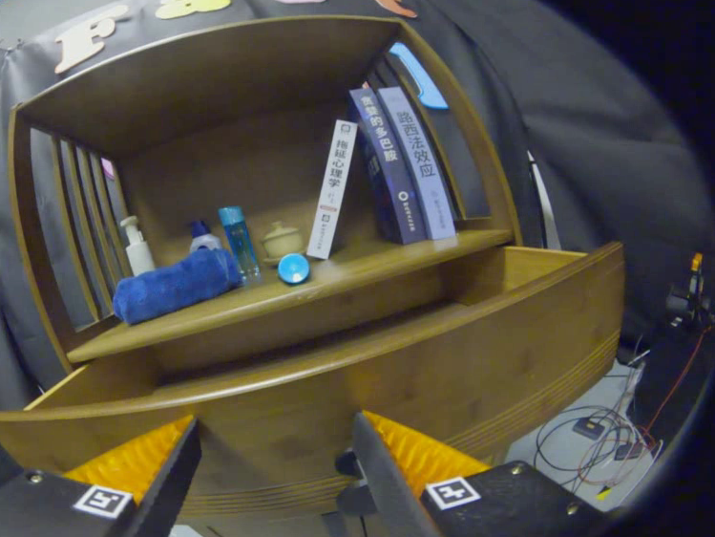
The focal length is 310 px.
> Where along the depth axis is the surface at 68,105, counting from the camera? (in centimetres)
About 23.9 centimetres from the camera.
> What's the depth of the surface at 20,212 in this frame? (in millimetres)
186 millimetres.
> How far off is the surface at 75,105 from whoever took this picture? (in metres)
Around 0.251 metres.
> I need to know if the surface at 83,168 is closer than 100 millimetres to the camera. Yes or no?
no
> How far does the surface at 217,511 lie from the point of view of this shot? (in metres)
0.123 metres from the camera.
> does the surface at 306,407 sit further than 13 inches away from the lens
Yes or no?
no
